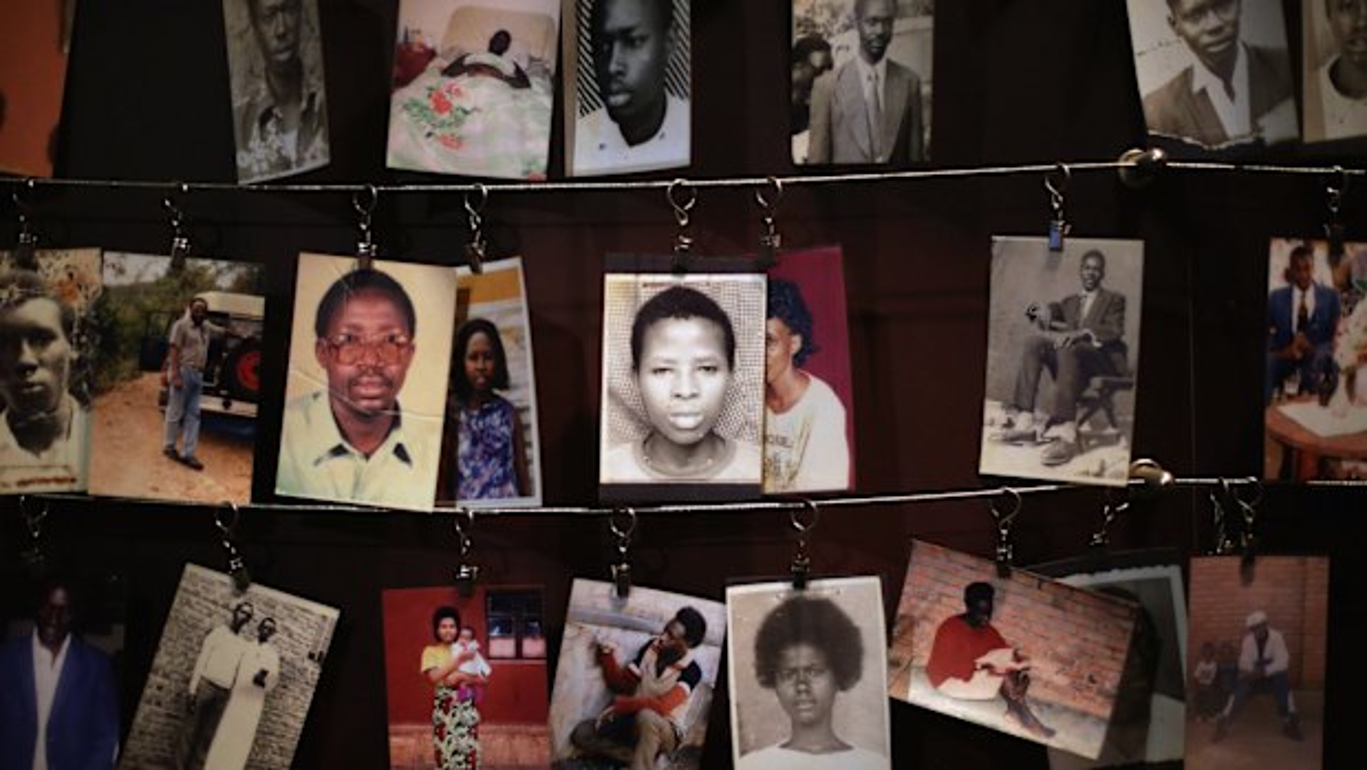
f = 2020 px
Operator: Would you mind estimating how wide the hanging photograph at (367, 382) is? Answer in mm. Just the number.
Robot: 93
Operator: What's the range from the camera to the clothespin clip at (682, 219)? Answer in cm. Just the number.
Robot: 120.7
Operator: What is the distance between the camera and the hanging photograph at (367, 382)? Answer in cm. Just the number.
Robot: 120.7
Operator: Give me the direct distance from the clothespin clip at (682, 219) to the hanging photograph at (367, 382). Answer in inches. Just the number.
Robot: 8.4
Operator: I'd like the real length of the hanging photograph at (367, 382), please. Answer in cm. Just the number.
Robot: 14.4
